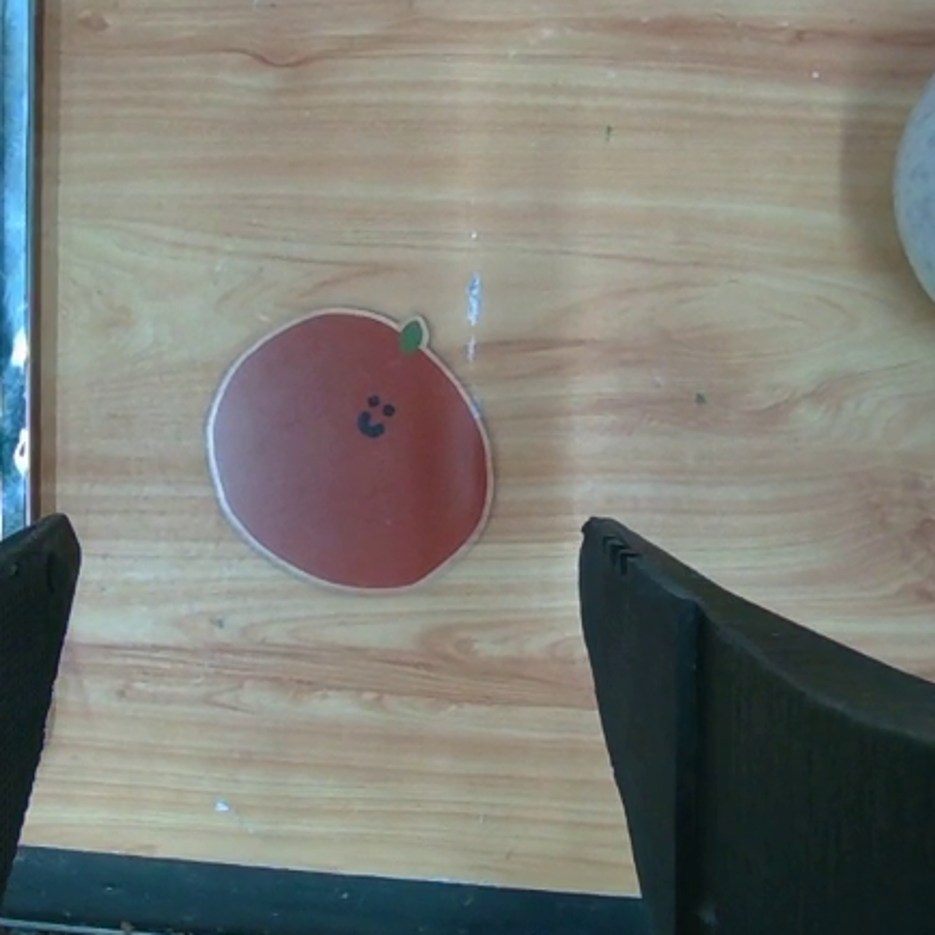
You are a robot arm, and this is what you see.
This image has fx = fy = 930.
### How far to go forward till I'm level with the red round coaster at (350, 451), in m? Leave out the unit.
0.093

